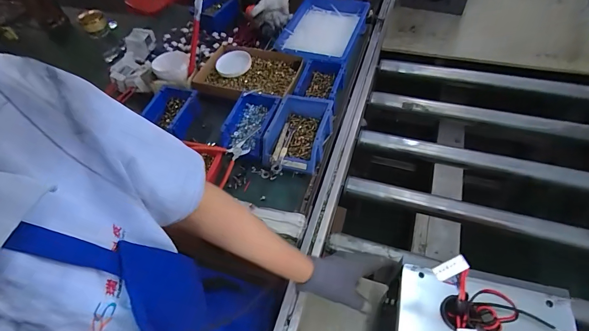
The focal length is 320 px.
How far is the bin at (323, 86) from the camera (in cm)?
82.2
